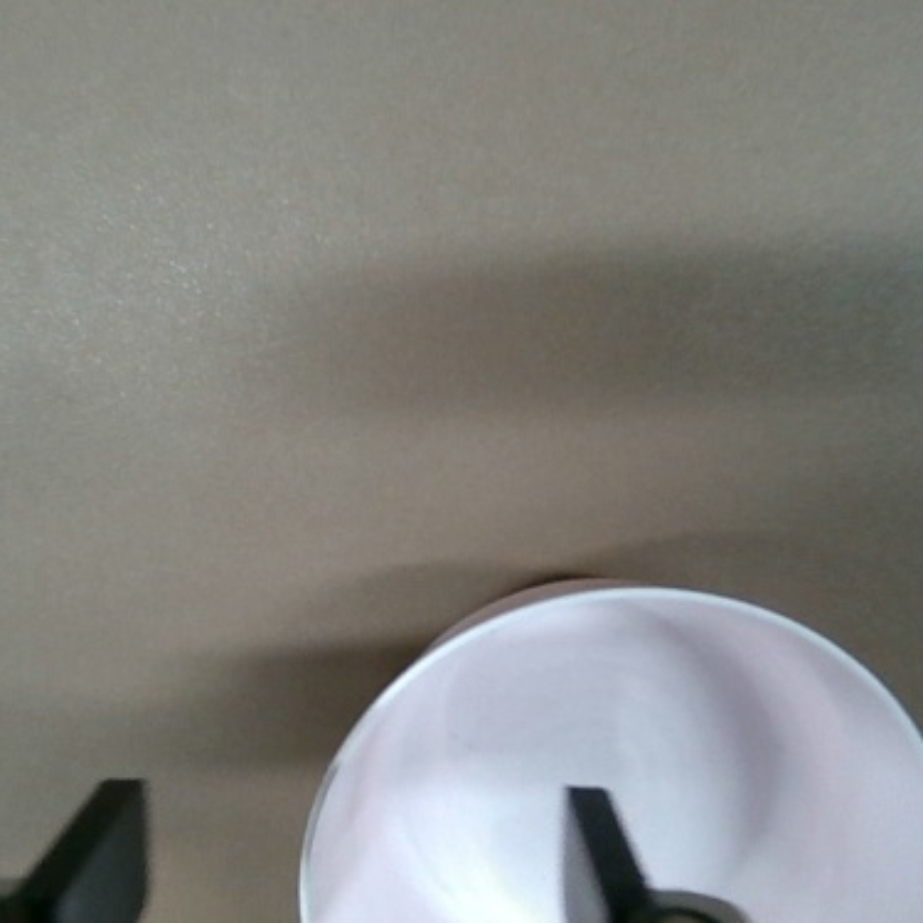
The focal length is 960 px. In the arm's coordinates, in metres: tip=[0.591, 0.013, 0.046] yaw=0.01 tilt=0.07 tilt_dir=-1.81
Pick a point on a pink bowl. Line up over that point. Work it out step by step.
Pink bowl: pixel (700, 737)
Spot straight below the gripper: (365, 782)
Gap right in the image ≈ 0.071 m
Gap up in the image ≈ 0.003 m
Image right, in the arm's axes = (cos(yaw), sin(yaw)) = (cos(0.01), sin(0.01)) = (1.000, 0.010)
Image up, in the arm's axes = (-sin(yaw), cos(yaw)) = (-0.010, 1.000)
Move = gap right · image right + gap up · image up = 0.071 · (1.000, 0.010) + 0.003 · (-0.010, 1.000) = (0.071, 0.004) m
New position = tip + move = (0.591, 0.013) + (0.071, 0.004) = (0.662, 0.017) m
Distance to move = √(0.071² + 0.004²) = 0.071 m
Already lined up (within 0.02 m)? 0.071 ≥ 0.02, so no
